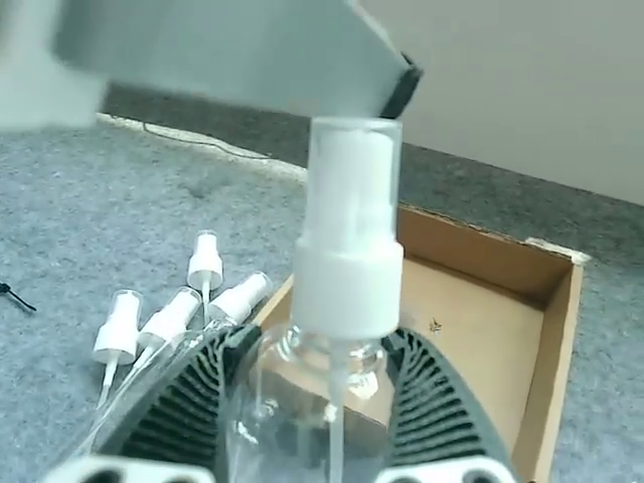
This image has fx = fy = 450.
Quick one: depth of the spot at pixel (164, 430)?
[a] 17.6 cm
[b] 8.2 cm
b
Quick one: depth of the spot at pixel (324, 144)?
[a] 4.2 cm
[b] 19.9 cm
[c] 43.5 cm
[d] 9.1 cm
d
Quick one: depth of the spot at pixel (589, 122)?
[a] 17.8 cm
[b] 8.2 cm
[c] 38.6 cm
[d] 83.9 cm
c
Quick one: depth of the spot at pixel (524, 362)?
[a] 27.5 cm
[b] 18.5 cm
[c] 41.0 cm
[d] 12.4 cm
a
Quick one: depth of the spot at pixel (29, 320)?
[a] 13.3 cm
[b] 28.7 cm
b
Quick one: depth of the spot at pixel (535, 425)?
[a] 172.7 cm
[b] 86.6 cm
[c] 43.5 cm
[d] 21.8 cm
d
